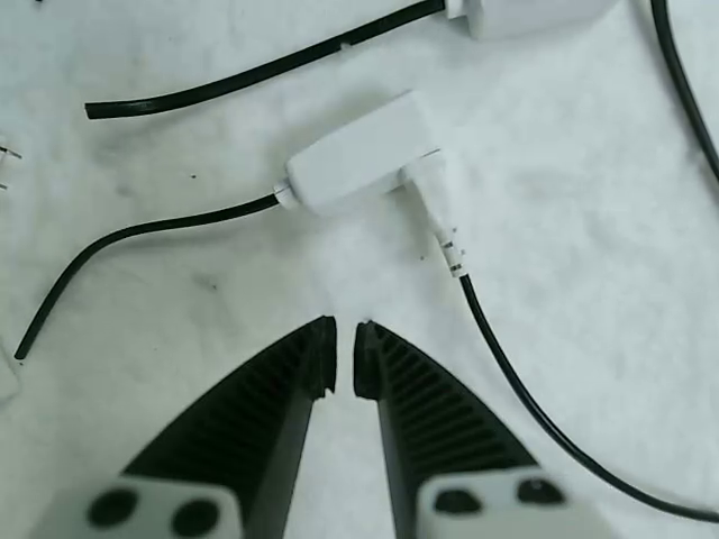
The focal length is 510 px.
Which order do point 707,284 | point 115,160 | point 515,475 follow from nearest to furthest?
point 515,475 → point 707,284 → point 115,160

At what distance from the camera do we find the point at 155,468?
0.081 meters

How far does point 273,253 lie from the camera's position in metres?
0.191

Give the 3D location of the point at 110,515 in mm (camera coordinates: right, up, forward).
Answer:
(-33, -34, 69)

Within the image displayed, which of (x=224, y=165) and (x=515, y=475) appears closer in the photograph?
(x=515, y=475)

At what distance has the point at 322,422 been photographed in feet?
0.627

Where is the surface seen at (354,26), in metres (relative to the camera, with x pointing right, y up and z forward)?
(0.000, 0.085, 0.184)

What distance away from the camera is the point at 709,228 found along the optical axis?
17.2cm

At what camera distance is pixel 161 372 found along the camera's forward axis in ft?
0.651

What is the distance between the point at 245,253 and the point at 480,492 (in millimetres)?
136

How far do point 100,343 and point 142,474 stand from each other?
0.140 m

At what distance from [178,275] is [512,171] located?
130mm

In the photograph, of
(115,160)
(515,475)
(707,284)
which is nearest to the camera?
(515,475)

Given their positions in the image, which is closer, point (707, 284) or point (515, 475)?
point (515, 475)

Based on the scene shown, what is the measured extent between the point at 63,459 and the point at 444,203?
18.0 centimetres

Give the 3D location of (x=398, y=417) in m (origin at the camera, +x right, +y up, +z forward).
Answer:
(0.009, -0.029, 0.096)

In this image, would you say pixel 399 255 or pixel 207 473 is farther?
pixel 399 255

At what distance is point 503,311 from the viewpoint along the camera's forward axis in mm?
181

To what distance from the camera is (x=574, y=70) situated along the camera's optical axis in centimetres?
17.5

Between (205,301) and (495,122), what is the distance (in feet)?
0.412

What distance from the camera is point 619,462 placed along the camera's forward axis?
17.7cm

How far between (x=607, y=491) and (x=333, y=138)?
155 mm

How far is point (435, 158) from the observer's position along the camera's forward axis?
17.3 cm
